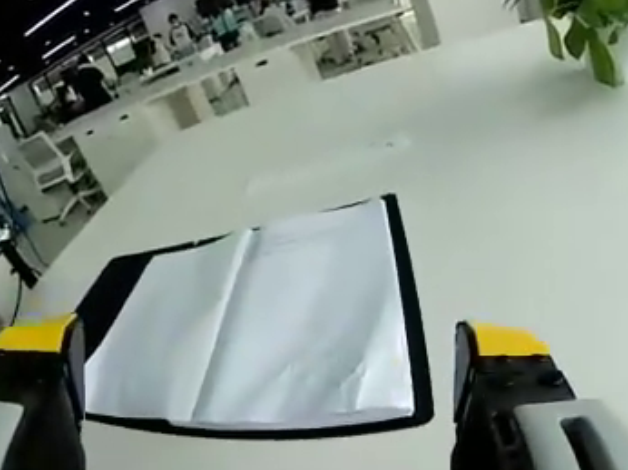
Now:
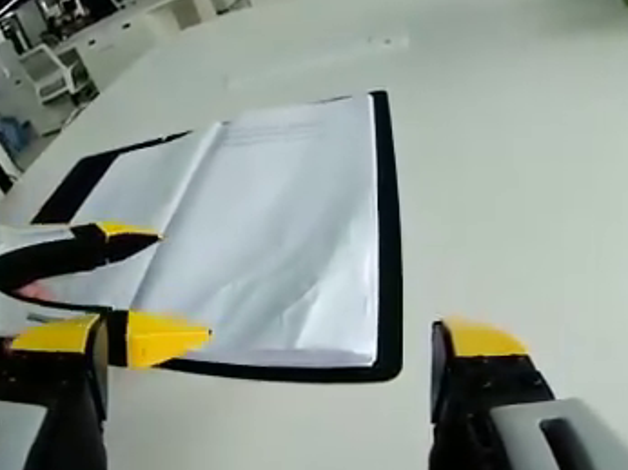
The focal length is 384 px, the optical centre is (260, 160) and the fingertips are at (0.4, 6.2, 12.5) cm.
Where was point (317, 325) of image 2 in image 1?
[369, 391]
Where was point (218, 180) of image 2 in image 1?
[260, 285]
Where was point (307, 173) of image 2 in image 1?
[338, 273]
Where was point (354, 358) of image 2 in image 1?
[400, 411]
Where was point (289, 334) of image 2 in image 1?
[348, 401]
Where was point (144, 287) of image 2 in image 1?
[209, 379]
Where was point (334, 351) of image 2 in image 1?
[385, 408]
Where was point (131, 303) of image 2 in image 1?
[200, 393]
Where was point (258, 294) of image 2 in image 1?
[315, 374]
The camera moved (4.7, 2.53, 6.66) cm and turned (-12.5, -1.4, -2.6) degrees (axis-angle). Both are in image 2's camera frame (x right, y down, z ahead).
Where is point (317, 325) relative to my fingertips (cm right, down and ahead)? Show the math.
Match in image 1: (369, 391)
Lens distortion: too large to triangulate
Depth by eye ≈ 20.3 cm
Right of the camera ≈ 3.3 cm
Down from the camera ≈ 9.4 cm
Offset = (right, down, depth) - fingertips = (3.3, 9.4, 20.3) - (0.4, 6.2, 12.5) = (2.9, 3.2, 7.8) cm
If I closed now, would that point be between the fingertips? no
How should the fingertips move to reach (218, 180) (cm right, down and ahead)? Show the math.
Match in image 1: (260, 285)
Lens distortion: small
Without the rotation = (260, 285) rotated by (12.5, 1.4, 2.6) degrees = (266, 197)
Parallax in x = 266 - 218 = 48 px
Pixels from centre = 266 - 260 = 6 px
Depth = (focal length * move right - pixels from centre * move ahead) / parallax = (384 * 4.7 - 6 * 6.66) / 48 = (1804.8 - 39.96) / 48 = 1764.84 / 48 = 36.8 cm
Right of the camera = (x - centre x) * depth / focal length = (218 - 260) * 36.8 / 384 = -4.0 cm
Down from the camera = (y - centre y) * depth / focal length = (180 - 160) * 36.8 / 384 = 1.9 cm
Offset = (right, down, depth) - fingertips = (-4.0, 1.9, 36.8) - (0.4, 6.2, 12.5) = (-4.4, -4.3, 24.3) cm
If I closed now, would that point be between the fingertips? no
